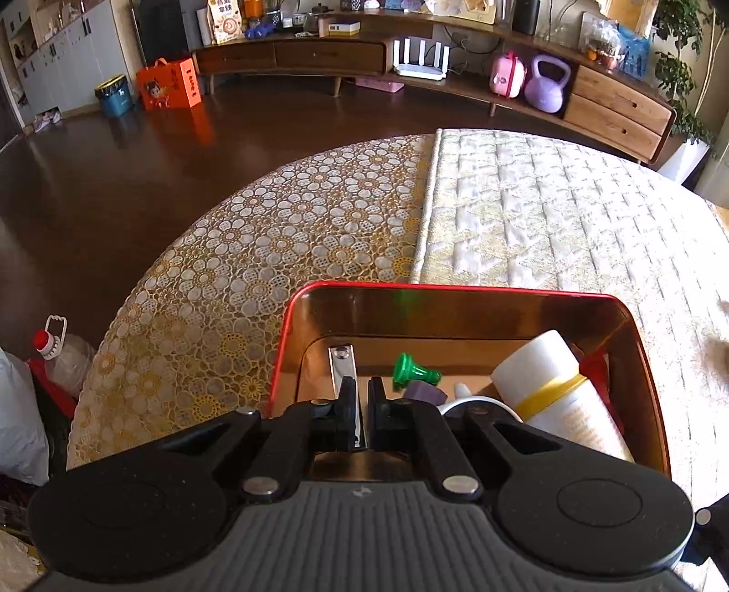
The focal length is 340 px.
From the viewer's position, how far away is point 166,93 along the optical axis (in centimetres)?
152.7

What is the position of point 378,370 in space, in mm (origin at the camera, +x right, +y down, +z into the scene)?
(10, 38, 191)

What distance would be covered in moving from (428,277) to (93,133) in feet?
8.800

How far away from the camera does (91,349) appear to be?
589 mm

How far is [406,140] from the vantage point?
13.97 inches

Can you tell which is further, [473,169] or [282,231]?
[473,169]

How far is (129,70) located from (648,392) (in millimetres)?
2883

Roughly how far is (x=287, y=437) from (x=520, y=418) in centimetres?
11.4

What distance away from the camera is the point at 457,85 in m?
1.306

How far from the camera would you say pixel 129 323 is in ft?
0.723

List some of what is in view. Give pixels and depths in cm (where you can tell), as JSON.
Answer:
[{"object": "green peg", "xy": [413, 371], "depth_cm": 17.4}, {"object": "yellow band", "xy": [547, 387]}, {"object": "quilted cloth", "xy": [570, 219], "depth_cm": 27.8}, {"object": "metal nail clipper", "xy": [343, 364]}, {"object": "plastic bottle", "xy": [59, 355]}, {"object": "red tin", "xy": [456, 292], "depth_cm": 15.5}]

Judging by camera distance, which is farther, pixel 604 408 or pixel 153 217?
pixel 153 217

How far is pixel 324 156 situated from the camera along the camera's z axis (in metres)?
0.335

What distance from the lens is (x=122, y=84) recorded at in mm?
1586

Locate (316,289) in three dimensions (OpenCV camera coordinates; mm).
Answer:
(-20, -7, 156)

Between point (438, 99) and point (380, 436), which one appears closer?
point (380, 436)

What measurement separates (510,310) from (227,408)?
169 millimetres

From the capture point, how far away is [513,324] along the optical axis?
0.573 ft
